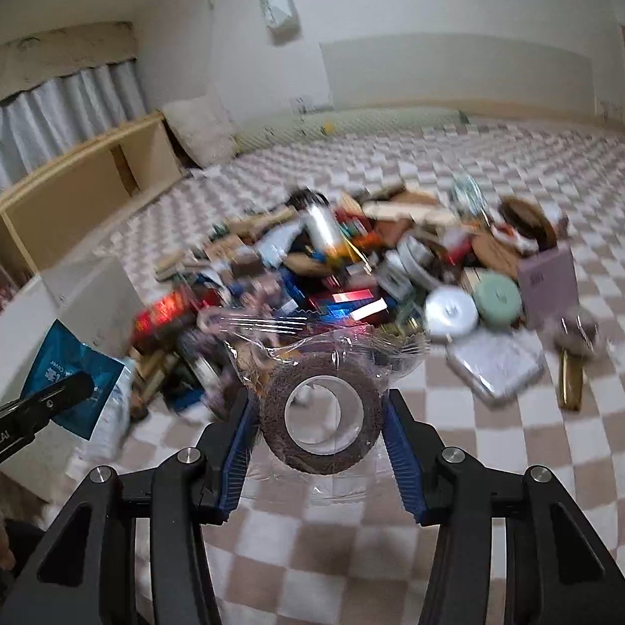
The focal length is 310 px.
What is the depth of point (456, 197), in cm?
39.0
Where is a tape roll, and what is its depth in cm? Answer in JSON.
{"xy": [357, 431], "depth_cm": 10.4}
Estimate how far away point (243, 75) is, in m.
0.985
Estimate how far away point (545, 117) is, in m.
0.806
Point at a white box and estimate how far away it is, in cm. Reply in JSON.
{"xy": [93, 297], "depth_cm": 29.9}
